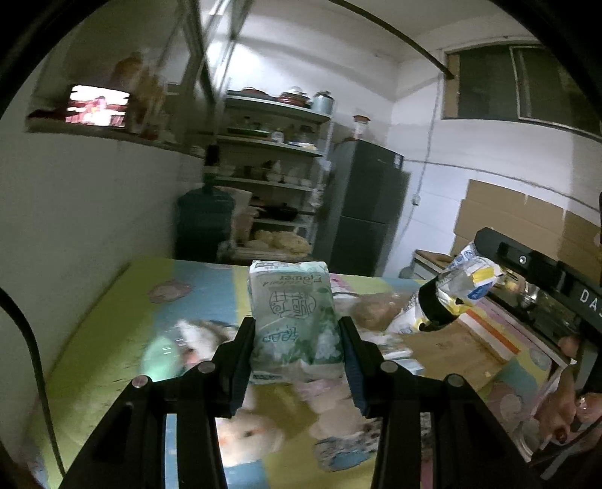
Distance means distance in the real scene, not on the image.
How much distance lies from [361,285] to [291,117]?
2.131m

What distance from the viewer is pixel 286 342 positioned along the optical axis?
3.96 inches

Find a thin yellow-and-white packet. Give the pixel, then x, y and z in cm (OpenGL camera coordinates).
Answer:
(459, 286), at (9.8, -1.5, -11.6)

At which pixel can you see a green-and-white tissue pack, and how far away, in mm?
(293, 312), 112 mm

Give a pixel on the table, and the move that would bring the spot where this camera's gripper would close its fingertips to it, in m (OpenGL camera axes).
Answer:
[109, 339], offset (-0.245, -0.064, -0.081)

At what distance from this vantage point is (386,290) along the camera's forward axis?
20.90 inches

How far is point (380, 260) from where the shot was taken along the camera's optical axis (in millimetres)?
2437

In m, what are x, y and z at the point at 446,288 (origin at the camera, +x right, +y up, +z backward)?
(0.095, -0.017, -0.127)

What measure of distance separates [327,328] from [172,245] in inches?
37.09

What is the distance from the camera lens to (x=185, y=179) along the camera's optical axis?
3.223ft

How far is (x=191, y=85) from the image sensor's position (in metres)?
0.845

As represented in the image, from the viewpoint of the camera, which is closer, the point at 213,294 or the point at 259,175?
the point at 213,294

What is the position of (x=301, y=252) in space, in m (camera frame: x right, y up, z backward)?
(0.016, 0.056, -1.385)

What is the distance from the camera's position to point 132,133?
0.322 m

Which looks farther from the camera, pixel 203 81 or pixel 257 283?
pixel 203 81

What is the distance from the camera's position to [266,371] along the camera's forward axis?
9.3cm

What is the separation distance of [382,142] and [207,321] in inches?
111.77

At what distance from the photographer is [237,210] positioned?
1.353 m

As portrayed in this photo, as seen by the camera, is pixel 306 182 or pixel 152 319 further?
pixel 306 182

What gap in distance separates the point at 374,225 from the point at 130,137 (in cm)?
216.5
